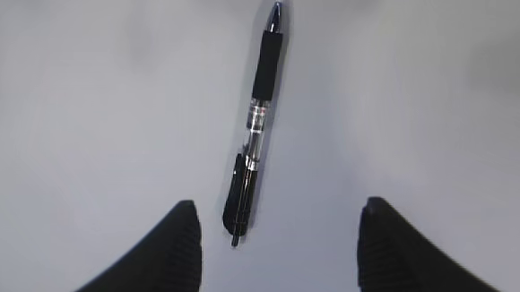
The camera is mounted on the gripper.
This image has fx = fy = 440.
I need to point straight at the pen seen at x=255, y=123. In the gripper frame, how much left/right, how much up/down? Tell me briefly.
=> Move 1.0 cm left and 3.1 cm down.
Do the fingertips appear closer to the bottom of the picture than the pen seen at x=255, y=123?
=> Yes.
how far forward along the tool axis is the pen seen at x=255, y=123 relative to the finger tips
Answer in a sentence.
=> Along the gripper's pointing direction, the pen seen at x=255, y=123 lies ahead of the fingertips by 12.5 cm.
